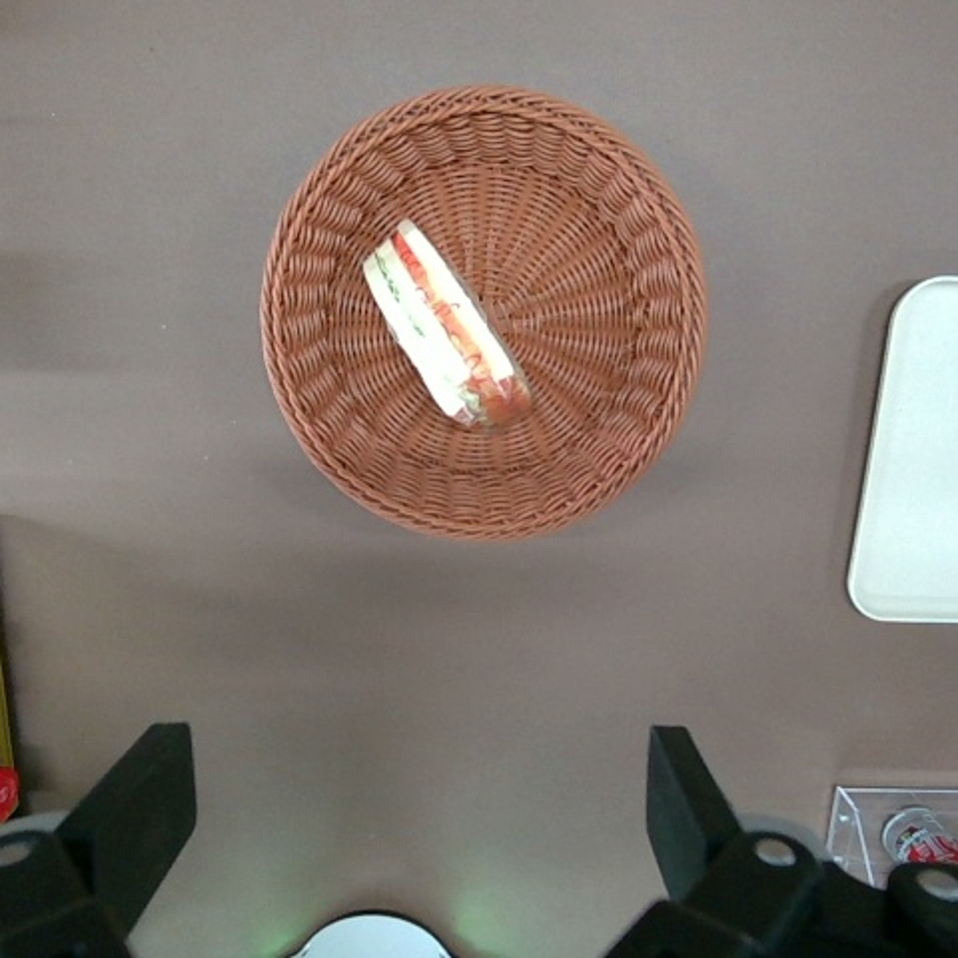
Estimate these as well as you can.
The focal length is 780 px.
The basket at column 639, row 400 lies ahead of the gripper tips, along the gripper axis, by 39 centimetres.
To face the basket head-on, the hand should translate 12 centimetres to the right and 5 centimetres up.
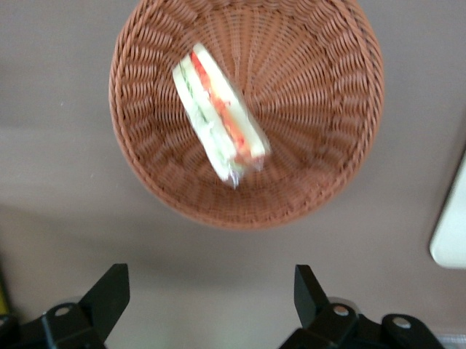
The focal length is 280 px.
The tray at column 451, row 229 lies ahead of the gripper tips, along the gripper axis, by 24 centimetres.
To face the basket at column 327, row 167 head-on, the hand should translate 13 centimetres to the right and 3 centimetres up.
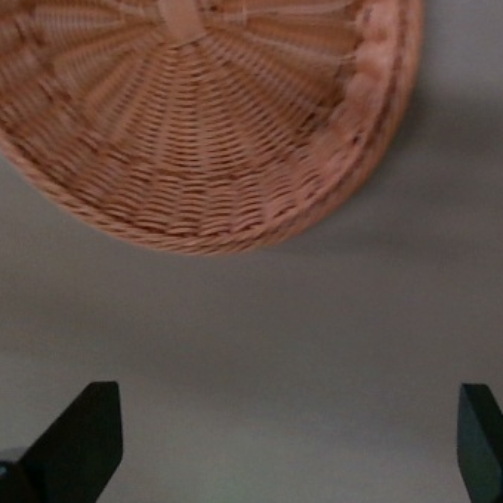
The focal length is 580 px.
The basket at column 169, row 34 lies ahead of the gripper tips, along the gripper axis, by 23 centimetres.
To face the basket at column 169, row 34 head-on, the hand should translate 9 centimetres to the left and 13 centimetres up.
